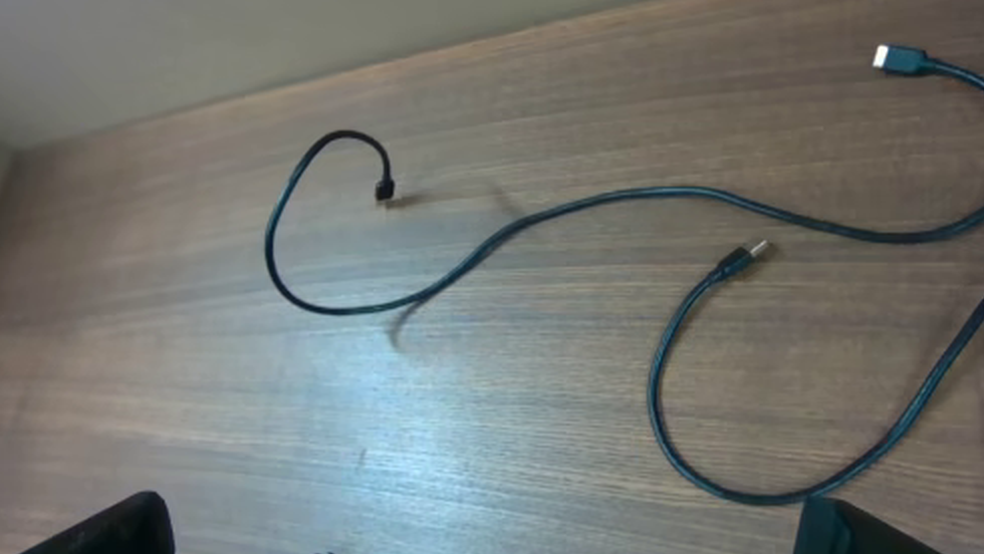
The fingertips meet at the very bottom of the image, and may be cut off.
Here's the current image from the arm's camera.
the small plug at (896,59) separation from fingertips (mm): 437
